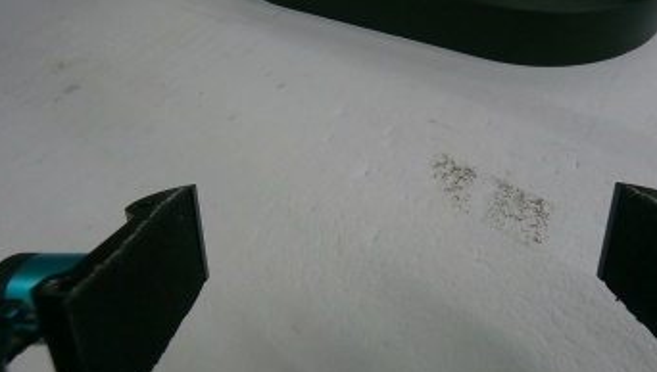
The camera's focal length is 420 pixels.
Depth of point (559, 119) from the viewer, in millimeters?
Around 182 mm.
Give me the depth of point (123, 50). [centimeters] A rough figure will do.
Its depth is about 27 cm.
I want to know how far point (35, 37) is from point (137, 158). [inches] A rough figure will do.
Best guess: 7 in.
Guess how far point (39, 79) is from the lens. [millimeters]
Point (39, 79) sits about 261 mm away.
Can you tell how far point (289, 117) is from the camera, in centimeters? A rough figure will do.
Roughly 21 cm from the viewpoint.
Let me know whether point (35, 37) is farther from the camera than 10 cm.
Yes
